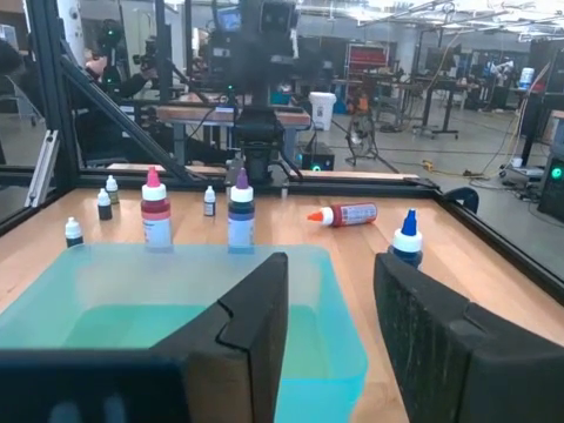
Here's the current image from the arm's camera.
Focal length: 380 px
Prompt: Camera-to-point at <422, 52> range?
Response: 4.3 m

Prompt: Which is at a greater distance from the camera, the point at <516, 158> or the point at <101, 178>?
Response: the point at <516, 158>

Prompt: Estimate depth: the point at <188, 189>.
Response: 0.8 m

Prompt: Check whether the distance from the camera to the point at <368, 319> is below 0.9 m.
Response: yes

Prompt: Would you say the point at <531, 193> sits under 1.7 m away from the camera?
Response: no

Prompt: In this picture, how far from the camera is the point at <525, 113>?
Response: 3.5 m

Prompt: how far the point at <101, 178> from the point at <368, 319>
Response: 0.6 m

